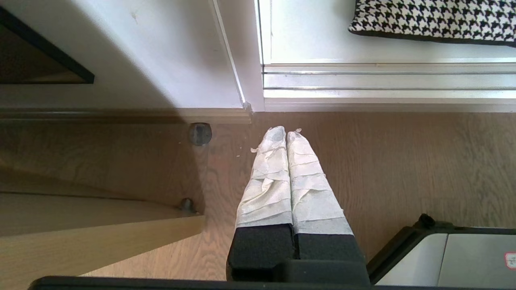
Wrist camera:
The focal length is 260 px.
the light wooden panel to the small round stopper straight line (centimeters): 47.3
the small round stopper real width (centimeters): 5.9
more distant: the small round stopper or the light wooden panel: small round stopper
